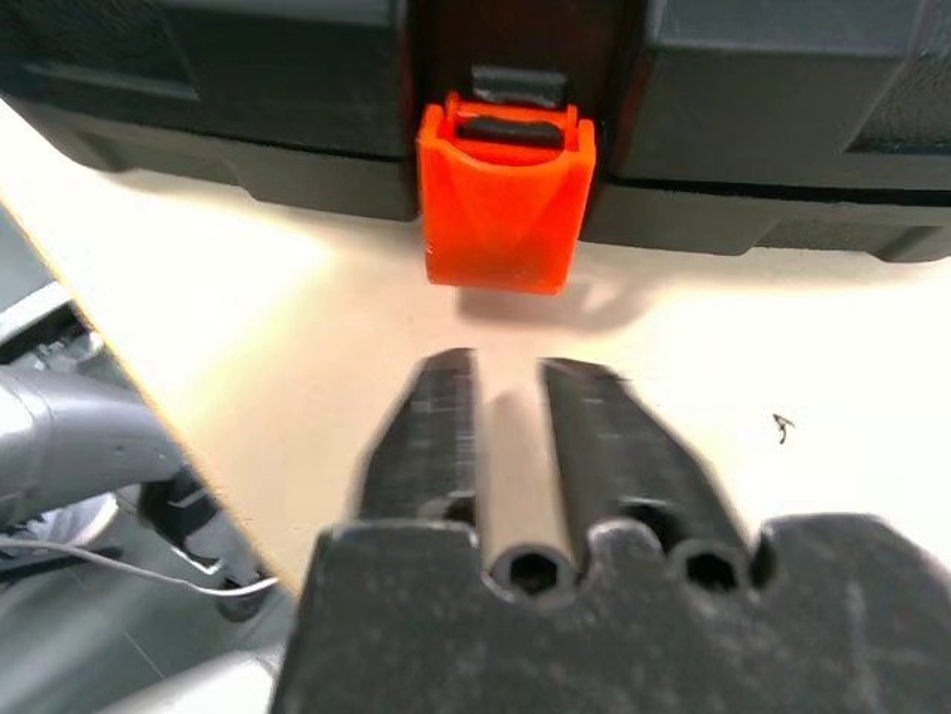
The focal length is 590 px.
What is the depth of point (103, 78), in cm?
9.6
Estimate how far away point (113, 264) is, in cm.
13.3
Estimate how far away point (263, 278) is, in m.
0.132
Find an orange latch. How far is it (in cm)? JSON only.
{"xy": [507, 171], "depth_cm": 8.8}
